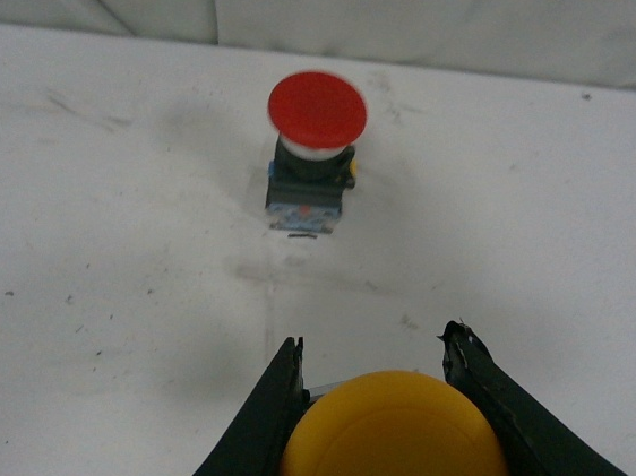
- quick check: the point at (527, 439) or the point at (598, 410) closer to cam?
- the point at (527, 439)
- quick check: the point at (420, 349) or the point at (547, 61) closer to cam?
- the point at (420, 349)
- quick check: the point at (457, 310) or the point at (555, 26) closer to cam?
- the point at (457, 310)
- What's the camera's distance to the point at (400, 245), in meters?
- 0.234 meters
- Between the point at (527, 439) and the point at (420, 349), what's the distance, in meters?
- 0.147 meters
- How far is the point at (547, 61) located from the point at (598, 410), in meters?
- 0.210 meters
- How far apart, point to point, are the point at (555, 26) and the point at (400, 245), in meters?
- 0.160 meters
